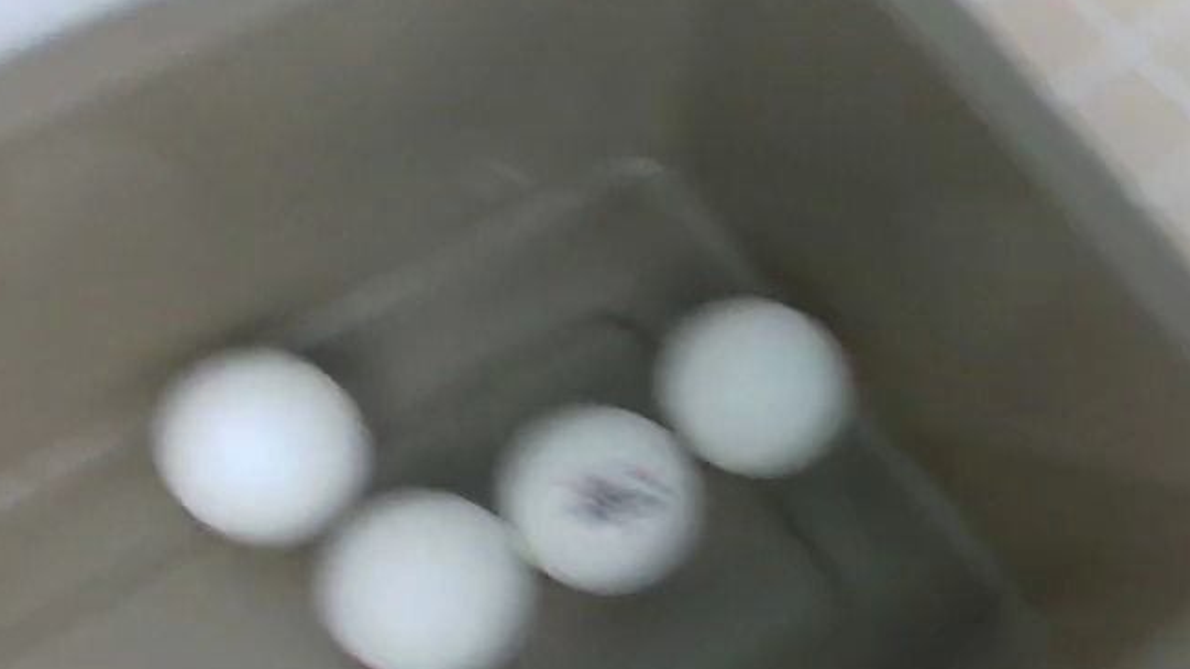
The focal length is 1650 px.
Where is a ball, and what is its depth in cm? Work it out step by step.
Position in the image: (420, 581)
Opposite edges: (331, 540), (523, 636)
Span in pixels = √((523 - 331)² + (636 - 540)²) = 215 px
Physical span ≈ 4.3 cm
Distance from the camera = focal length × physical span / span in pixels = 1650 × 4.3 / 215 = 33.0 cm
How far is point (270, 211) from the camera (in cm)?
34.9
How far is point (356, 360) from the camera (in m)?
0.382
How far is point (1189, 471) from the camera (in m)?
0.334
